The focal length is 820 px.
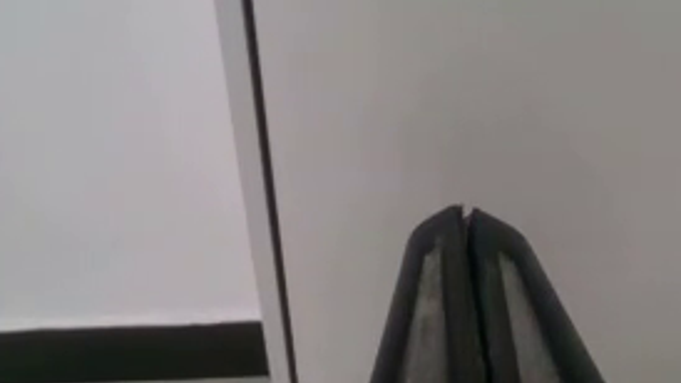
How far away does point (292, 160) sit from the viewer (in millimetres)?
294

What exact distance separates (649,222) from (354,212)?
12.2 cm

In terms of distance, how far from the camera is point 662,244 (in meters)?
0.333

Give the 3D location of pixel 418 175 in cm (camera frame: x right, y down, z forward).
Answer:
(2.9, -0.5, 30.1)

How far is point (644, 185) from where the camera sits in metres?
0.313

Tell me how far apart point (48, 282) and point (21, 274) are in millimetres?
22

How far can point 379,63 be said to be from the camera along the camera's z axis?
0.273m

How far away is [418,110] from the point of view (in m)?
0.284

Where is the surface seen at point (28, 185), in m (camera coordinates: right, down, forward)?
(-0.237, -0.003, 0.644)

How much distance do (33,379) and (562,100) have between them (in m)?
0.630

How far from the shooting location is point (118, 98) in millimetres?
599

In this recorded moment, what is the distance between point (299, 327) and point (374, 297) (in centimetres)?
3.5

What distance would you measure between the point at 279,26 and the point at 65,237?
1.529 ft

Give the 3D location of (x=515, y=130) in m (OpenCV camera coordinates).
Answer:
(0.063, -0.022, 0.292)

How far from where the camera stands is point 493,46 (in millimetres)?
272

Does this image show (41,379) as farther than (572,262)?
Yes

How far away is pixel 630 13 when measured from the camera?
269 mm

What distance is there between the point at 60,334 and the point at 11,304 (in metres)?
0.048

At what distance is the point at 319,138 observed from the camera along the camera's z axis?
0.289m
